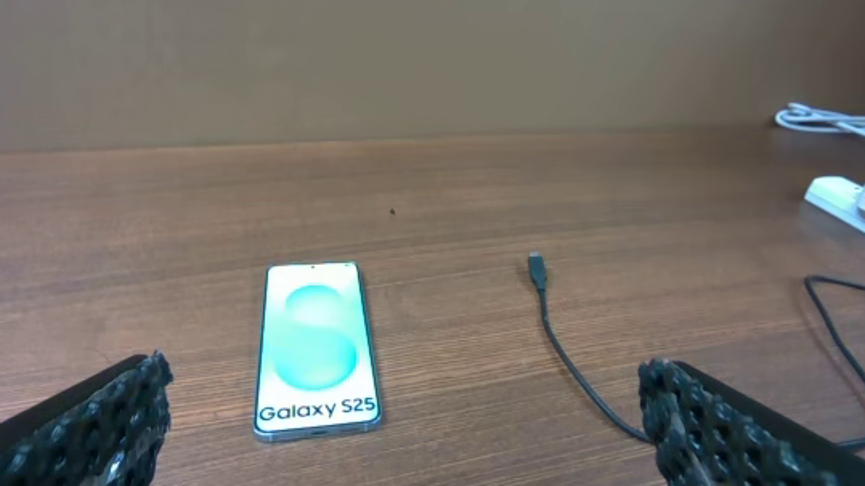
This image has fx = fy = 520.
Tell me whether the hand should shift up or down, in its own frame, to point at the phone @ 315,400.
It's down.
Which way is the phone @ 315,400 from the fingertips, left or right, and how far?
Looks like 2.2 inches left.
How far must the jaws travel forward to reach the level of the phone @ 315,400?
Looks like 5.6 inches.
